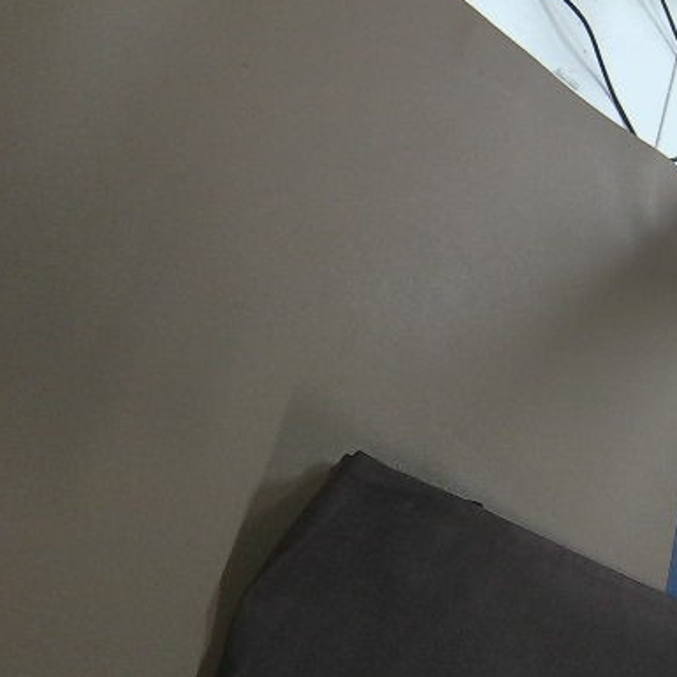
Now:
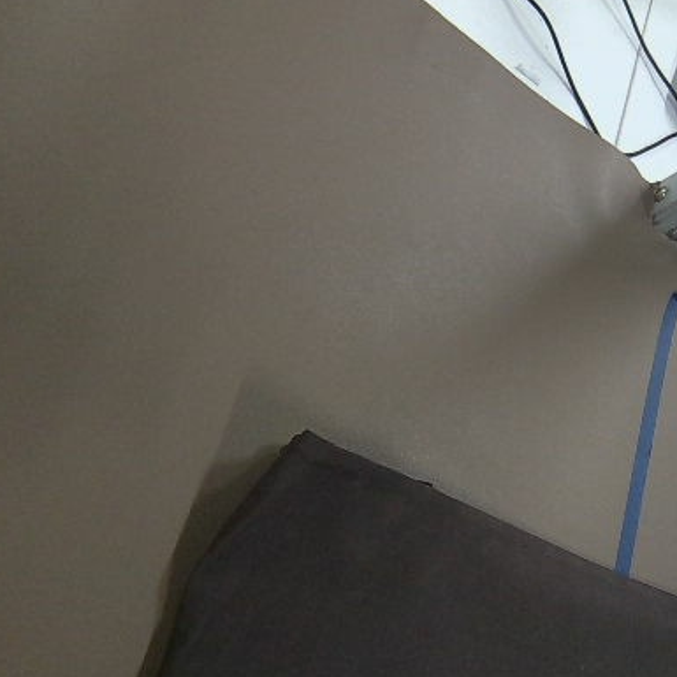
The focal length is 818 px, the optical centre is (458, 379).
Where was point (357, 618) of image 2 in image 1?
[408, 644]
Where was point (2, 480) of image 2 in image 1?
[49, 503]
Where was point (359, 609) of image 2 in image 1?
[410, 635]
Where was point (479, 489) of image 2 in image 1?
[529, 509]
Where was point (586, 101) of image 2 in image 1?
[624, 103]
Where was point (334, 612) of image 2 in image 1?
[385, 638]
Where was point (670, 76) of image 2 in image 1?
out of view
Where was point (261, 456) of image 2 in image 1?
[310, 476]
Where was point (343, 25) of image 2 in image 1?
[390, 30]
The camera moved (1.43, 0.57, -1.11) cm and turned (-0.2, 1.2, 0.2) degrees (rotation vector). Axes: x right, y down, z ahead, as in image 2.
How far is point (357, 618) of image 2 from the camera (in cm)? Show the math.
Same point in image 1: (408, 644)
Lens distortion: small
Without the rotation = (408, 644) rotated by (0.2, -1.2, -0.2) degrees = (392, 641)
Shift in x = 392 - 357 = 35 px
Pixels from centre = 392 - 458 = -66 px
Depth = (focal length * move right - pixels from centre * move ahead) / shift = (818 * 1.43 - (-66) * (-1.11)) / 35 = (1169.74 - 73.26) / 35 = 1096.48 / 35 = 31.3 cm
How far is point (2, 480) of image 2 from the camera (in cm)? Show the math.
Same point in image 1: (49, 503)
Lens distortion: small
Without the rotation = (49, 503) rotated by (0.2, -1.2, -0.2) degrees = (28, 503)
Shift in x = 28 - 2 = 26 px
Pixels from centre = 28 - 458 = -430 px
Depth = (focal length * move right - pixels from centre * move ahead) / shift = (818 * 1.43 - (-430) * (-1.11)) / 26 = (1169.74 - 477.3) / 26 = 692.44 / 26 = 26.6 cm
